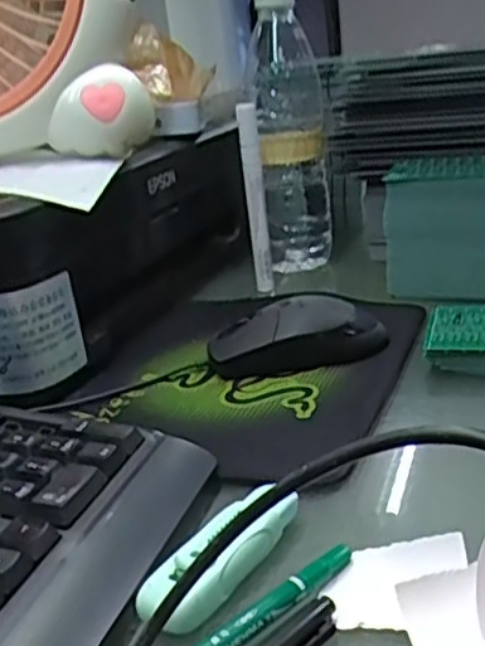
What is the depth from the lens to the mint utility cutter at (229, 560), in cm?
30.2
